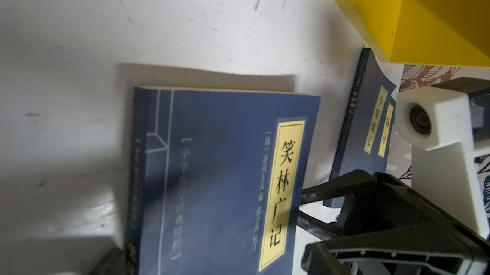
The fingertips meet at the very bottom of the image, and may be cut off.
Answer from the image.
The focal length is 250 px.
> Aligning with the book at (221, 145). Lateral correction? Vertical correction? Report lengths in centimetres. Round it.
right 0 and up 3
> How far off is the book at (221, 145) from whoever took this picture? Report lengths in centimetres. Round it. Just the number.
11
